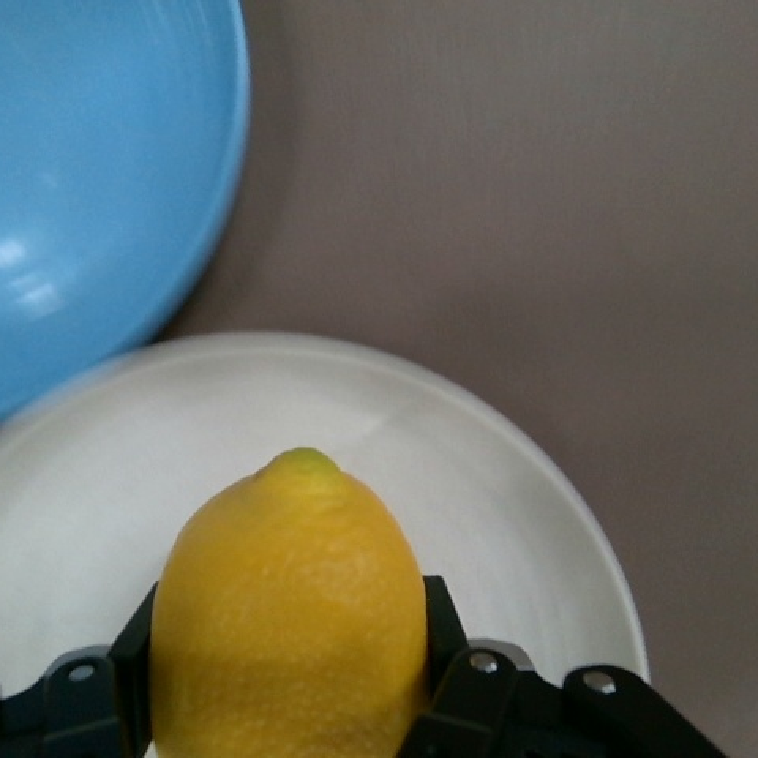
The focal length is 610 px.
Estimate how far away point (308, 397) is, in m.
0.202
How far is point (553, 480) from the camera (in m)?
0.200
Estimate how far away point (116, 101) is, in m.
0.195
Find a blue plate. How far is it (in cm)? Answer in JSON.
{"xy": [38, 153], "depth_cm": 19.6}
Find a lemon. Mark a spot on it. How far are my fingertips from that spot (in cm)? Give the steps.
Where the fingertips would meet: at (298, 603), depth ≈ 16.4 cm
Lemon: at (288, 651), depth ≈ 10.5 cm
Forward = object depth - fingertip depth = 10.5 - 16.4 = -5.9 cm
Right of the fingertips ≈ 0.2 cm
Down from the fingertips ≈ -1.3 cm
Distance = sqrt(forward^2 + right^2 + down^2) = sqrt((-5.9)^2 + 0.2^2 + (-1.3)^2) = 6.0 cm
